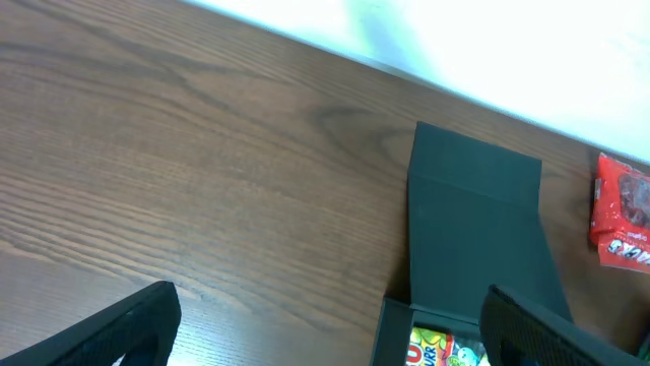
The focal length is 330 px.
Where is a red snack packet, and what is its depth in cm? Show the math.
Pixel: (620, 233)
Edges: (619, 162), (619, 266)
Span in the image = 266 − 162 = 104 px
Real span ≈ 15.0 cm
Depth = focal length × real span / span in the image = 330 × 15.0 / 104 = 47.6 cm
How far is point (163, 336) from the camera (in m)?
0.088
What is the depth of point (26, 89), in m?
0.382
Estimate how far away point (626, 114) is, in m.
0.456
